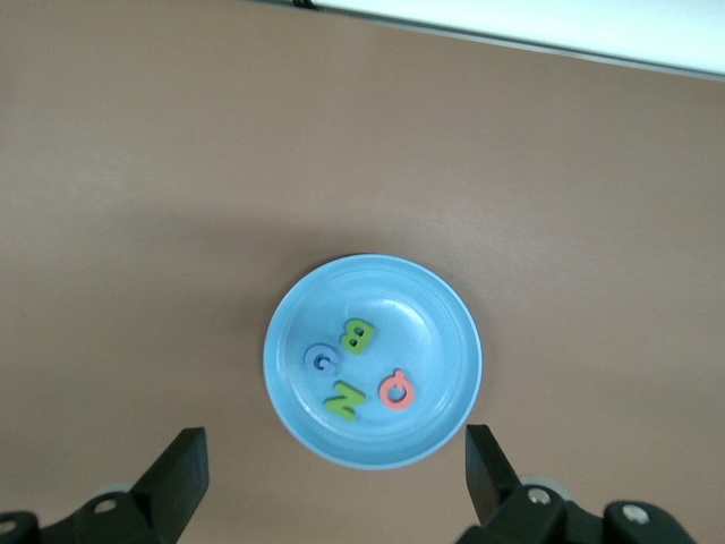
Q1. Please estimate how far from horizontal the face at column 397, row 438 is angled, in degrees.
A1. About 21 deg

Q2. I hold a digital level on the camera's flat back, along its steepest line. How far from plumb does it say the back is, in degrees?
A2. About 85 deg

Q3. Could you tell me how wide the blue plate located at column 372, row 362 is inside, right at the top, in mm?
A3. About 188 millimetres

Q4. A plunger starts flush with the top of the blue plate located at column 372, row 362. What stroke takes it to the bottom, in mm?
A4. About 19 millimetres

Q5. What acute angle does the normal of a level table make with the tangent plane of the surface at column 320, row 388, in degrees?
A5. About 84 deg

